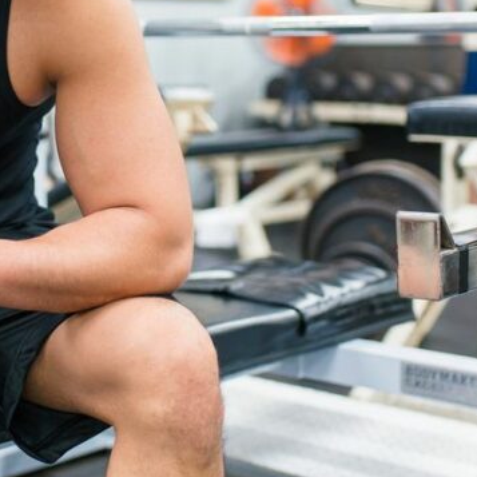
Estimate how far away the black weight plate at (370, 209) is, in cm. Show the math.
Edge pixels: (309, 210), (440, 210)
Physical span ≈ 35.2 cm
Apparent span = 440 - 309 = 131 px
Focal length ≈ 1230 px
Distance from the camera = focal length × physical span / apparent span = 1230 × 35.2 / 131 = 330.5 cm
